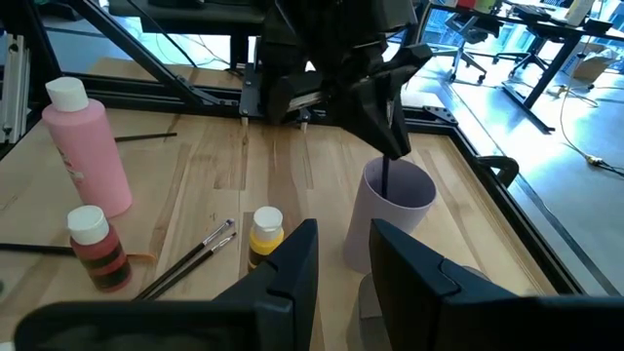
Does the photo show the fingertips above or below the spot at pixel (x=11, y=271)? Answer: The fingertips appear above the spot at pixel (x=11, y=271) in the photo.
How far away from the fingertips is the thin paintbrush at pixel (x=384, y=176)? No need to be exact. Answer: Around 10 inches, I'd say.
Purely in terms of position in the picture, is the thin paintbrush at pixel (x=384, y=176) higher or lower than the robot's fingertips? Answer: In the picture, the thin paintbrush at pixel (x=384, y=176) appears higher than the robot's fingertips.
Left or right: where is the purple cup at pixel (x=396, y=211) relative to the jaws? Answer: I'm going with right.
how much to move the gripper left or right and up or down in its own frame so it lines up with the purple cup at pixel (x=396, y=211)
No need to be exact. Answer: The sideways and vertical offset from the gripper's axis to the purple cup at pixel (x=396, y=211) is 2 inches to the right and 3 inches down.
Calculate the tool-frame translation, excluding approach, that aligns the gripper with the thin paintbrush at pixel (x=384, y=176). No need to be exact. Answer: Shift 2 inches to the right and 3 inches down.
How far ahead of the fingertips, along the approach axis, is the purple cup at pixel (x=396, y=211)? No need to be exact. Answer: It's 7 inches.
